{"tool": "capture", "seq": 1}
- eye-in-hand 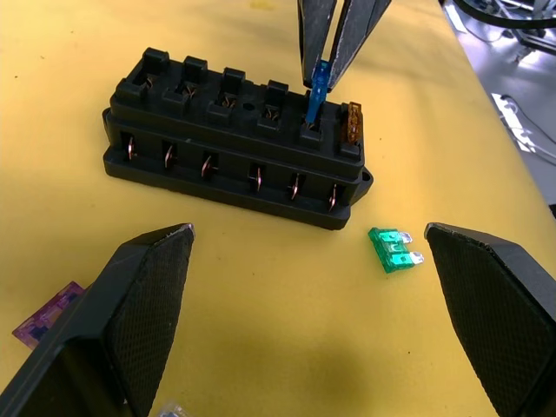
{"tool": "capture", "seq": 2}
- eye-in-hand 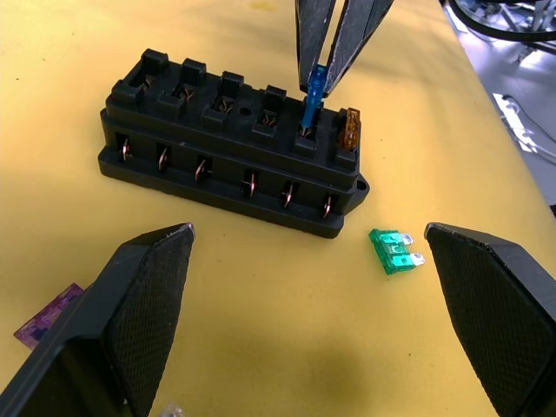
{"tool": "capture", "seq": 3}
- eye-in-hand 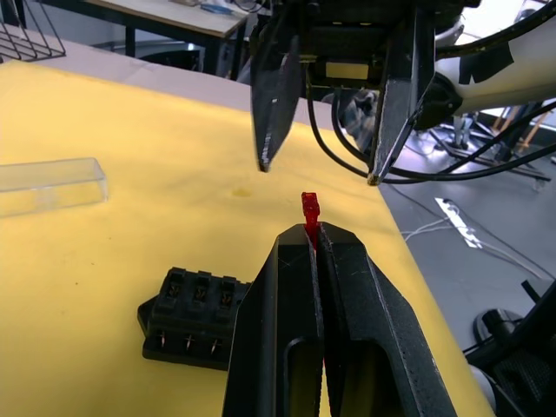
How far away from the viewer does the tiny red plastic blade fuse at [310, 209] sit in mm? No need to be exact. 99 mm
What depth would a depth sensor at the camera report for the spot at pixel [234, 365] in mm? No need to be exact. 59 mm
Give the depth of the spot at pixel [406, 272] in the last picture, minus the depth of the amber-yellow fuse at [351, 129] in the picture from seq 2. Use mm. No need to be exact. 161 mm
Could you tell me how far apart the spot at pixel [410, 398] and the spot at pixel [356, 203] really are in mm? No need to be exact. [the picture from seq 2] 71 mm
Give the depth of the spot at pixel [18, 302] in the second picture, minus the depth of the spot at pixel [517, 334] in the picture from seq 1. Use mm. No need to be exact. 30 mm
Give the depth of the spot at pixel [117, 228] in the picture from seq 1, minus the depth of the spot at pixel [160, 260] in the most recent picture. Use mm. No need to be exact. -122 mm
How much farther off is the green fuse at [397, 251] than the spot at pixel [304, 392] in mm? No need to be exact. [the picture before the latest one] 32 mm
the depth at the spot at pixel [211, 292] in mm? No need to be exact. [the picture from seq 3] 193 mm
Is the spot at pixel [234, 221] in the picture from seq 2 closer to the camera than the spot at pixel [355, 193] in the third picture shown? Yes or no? yes
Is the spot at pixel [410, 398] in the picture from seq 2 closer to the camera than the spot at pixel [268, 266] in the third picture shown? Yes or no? no
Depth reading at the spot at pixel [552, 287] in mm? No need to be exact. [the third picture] 488 mm
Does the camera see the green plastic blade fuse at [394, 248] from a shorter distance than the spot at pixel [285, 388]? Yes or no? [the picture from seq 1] no
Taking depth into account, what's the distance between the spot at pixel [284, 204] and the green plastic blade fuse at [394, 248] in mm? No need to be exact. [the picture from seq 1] 45 mm
